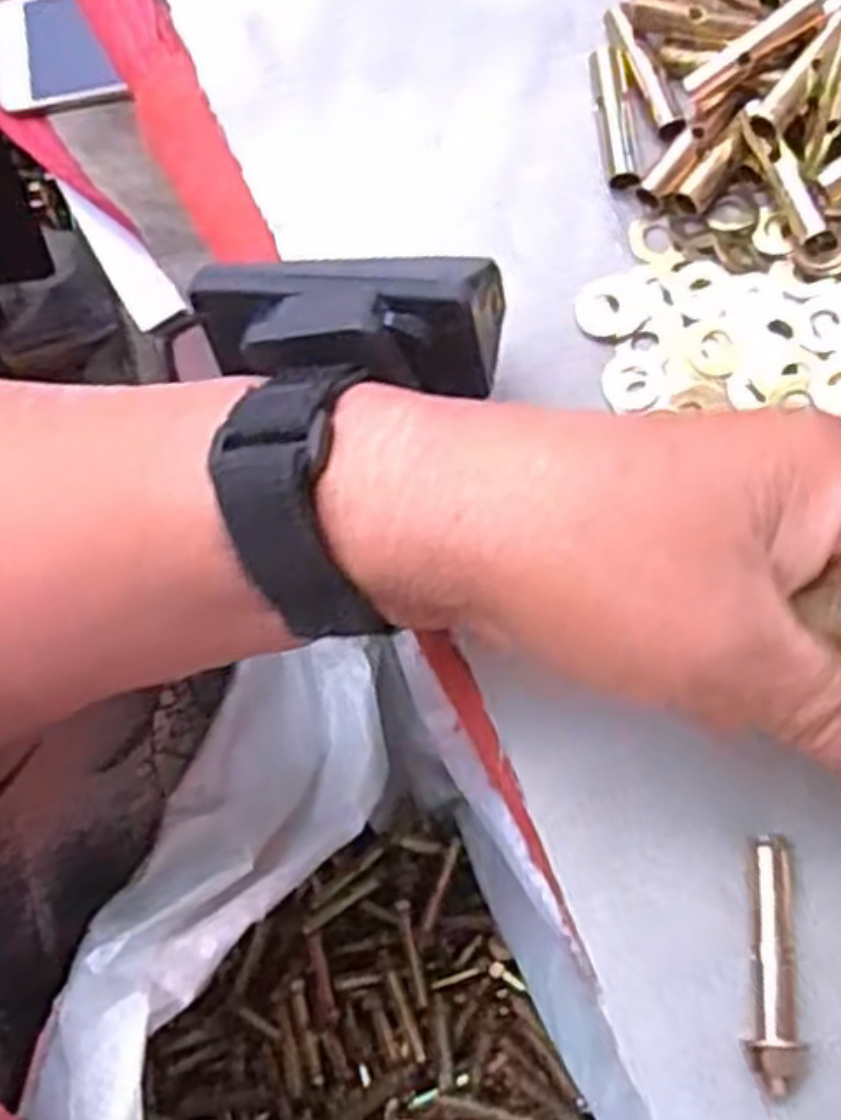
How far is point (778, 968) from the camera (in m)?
0.255
